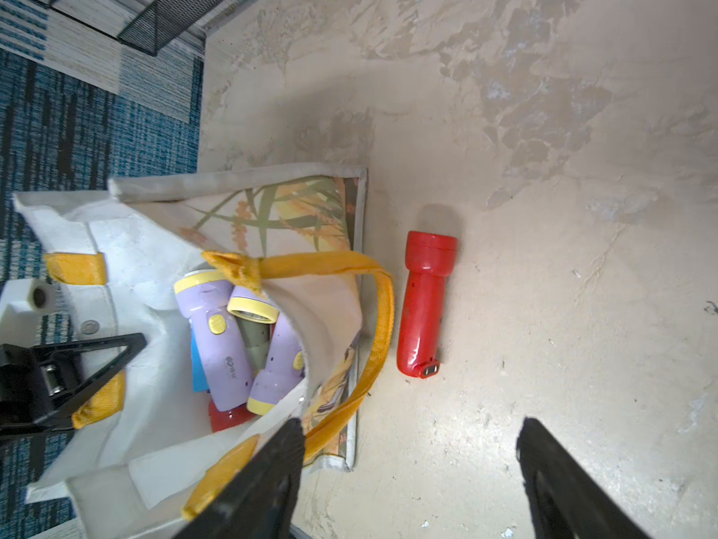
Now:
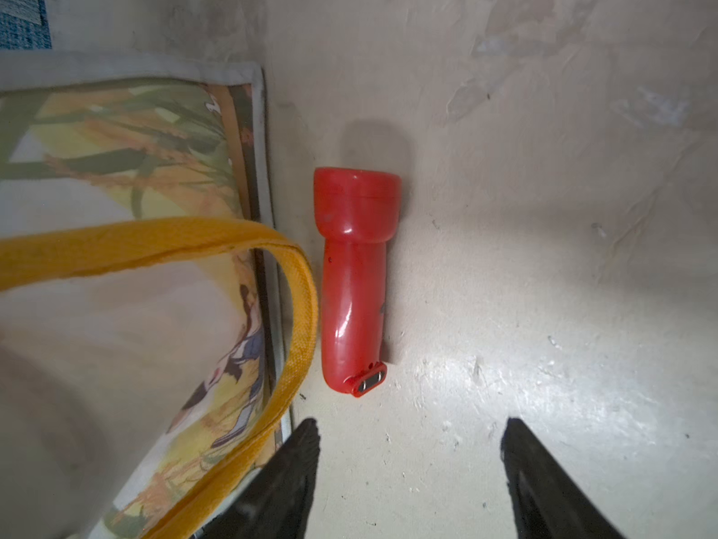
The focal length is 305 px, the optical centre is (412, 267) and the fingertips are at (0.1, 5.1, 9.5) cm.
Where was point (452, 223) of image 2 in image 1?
[488, 267]
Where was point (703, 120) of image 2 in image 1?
[626, 218]
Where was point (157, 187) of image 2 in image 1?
[323, 236]
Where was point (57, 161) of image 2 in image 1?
[283, 220]
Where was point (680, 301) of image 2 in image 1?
[624, 315]
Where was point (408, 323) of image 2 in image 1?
[455, 334]
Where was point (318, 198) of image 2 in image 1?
[410, 248]
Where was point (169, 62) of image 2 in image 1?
[320, 166]
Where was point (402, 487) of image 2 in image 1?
[443, 462]
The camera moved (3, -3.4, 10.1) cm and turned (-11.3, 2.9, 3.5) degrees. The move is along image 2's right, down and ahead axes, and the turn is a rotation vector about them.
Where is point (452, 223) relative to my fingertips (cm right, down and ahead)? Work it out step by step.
Same point in image 1: (488, 267)
Lens distortion: small, but non-square pixels can throw off triangulation
Estimated depth ≈ 16.6 cm
Right of the camera ≈ 2.2 cm
Down from the camera ≈ -2.2 cm
Offset = (right, down, depth) - fingertips = (2.2, -2.2, 16.6) - (0.1, 5.1, 9.5) = (2.1, -7.3, 7.1) cm
Would the fingertips close on that exact spot? no
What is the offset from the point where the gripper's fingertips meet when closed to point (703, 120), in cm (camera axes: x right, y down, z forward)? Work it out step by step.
Same point in image 1: (626, 218)
Lens distortion: small
With the camera's turn undone = (626, 218) rotated by (11.3, -2.9, -3.5) degrees = (610, 143)
Shift in x = 610 - 703 = -93 px
Pixels from centre = 610 - 412 = 198 px
Depth = (focal length * move right - pixels from centre * move ahead) / shift = (305 * 3 - 198 * 10.1) / (-93) = (915 - 1999.8) / (-93) = -1084.8 / (-93) = 11.7 cm
Right of the camera ≈ 11.2 cm
Down from the camera ≈ -5.2 cm
Offset = (right, down, depth) - fingertips = (11.2, -5.2, 11.7) - (0.1, 5.1, 9.5) = (11.1, -10.3, 2.2) cm
Would the fingertips close on that exact spot? no
